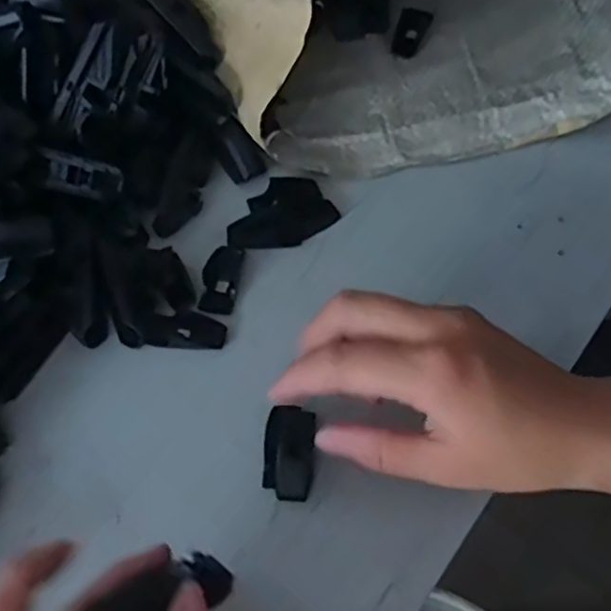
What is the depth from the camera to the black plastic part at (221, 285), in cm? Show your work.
Opposite edges: (229, 245), (213, 314)
Physical span parallel to the image plane: about 3.9 cm
Apparent span = sqrt((229 - 213)^2 + (314 - 245)^2) = 71 px
Focal length: about 680 px
Depth = focal length * physical span / apparent span = 680 * 3.9 / 71 = 37.4 cm
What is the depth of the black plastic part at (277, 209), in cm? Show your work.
Opposite edges: (233, 222), (336, 222)
Physical span parallel to the image plane: about 5.9 cm
Apparent span = 336 - 233 = 103 px
Depth = focal length * physical span / apparent span = 680 * 5.9 / 103 = 39.0 cm
